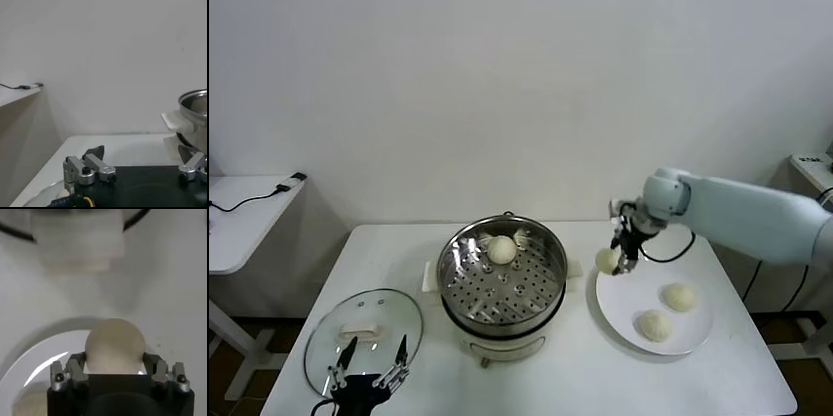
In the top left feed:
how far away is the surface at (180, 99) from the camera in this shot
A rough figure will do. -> 39 centimetres
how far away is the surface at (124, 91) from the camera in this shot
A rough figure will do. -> 70 centimetres
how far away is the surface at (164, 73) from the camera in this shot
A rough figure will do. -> 66 centimetres
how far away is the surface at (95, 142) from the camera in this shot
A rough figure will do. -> 71 centimetres
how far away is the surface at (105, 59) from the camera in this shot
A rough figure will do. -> 69 centimetres
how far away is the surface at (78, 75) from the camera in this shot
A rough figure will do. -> 73 centimetres
